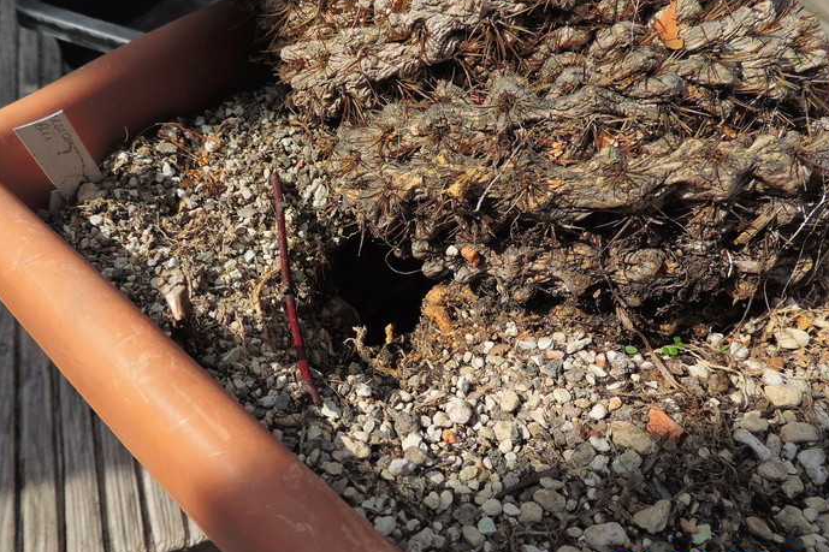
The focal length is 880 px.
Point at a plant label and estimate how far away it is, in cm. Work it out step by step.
Position in the image: (59, 154)
Endpoints: (37, 120), (80, 184)
Span in the image = √((80 - 37)² + (184 - 120)²) = 77 px
True span ≈ 3.3 cm
Distance = focal length · true span / span in the image = 880 · 3.3 / 77 = 37.7 cm
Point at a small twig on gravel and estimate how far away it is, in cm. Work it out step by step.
Position in the image: (291, 292)
Endpoints: (272, 172), (315, 403)
Span in the image = √((315 - 272)² + (403 - 172)²) = 235 px
True span ≈ 10.0 cm
Distance = focal length · true span / span in the image = 880 · 10.0 / 235 = 37.4 cm
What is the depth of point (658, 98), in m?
0.321
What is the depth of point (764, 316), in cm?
36.9
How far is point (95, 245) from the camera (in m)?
0.382
